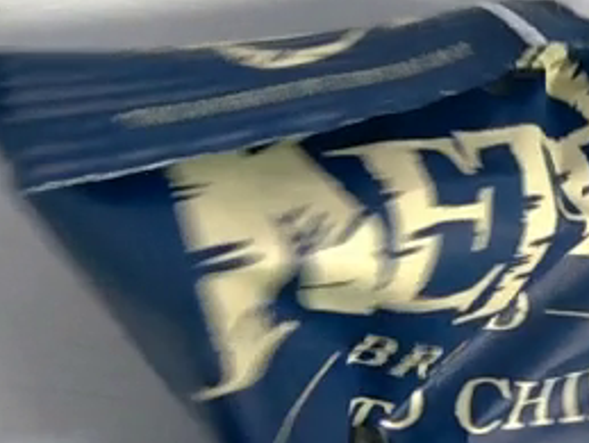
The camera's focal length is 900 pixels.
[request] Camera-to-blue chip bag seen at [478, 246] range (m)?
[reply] About 0.12 m.
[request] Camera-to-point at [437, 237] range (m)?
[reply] About 0.12 m.
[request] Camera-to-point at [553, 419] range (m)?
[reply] About 0.14 m.
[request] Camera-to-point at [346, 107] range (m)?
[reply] About 0.11 m.
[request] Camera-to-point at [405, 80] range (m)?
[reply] About 0.12 m.
